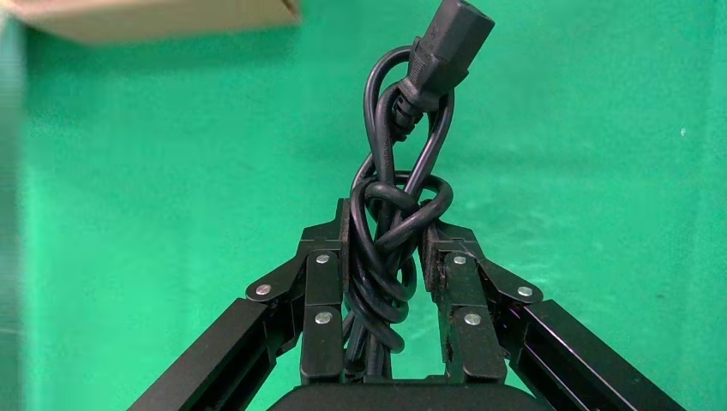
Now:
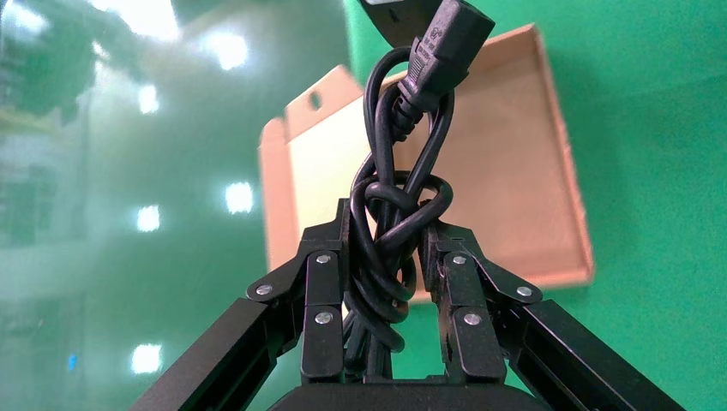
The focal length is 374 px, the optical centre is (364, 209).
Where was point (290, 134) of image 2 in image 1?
out of view
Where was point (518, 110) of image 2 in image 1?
out of view
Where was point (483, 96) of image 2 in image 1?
out of view
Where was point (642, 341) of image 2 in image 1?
[355, 103]
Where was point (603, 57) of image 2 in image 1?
out of view
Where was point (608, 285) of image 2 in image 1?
[328, 29]
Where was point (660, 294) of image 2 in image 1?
[384, 42]
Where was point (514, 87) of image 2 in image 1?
out of view
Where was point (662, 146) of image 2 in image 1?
out of view
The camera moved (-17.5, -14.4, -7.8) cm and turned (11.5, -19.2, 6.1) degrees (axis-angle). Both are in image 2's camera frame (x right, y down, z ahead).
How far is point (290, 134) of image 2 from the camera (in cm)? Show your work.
Match in image 1: out of view, so can't triangulate
Estimated depth ≈ 53.9 cm
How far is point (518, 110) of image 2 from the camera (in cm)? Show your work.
Match in image 1: out of view, so can't triangulate
Estimated depth ≈ 39.5 cm
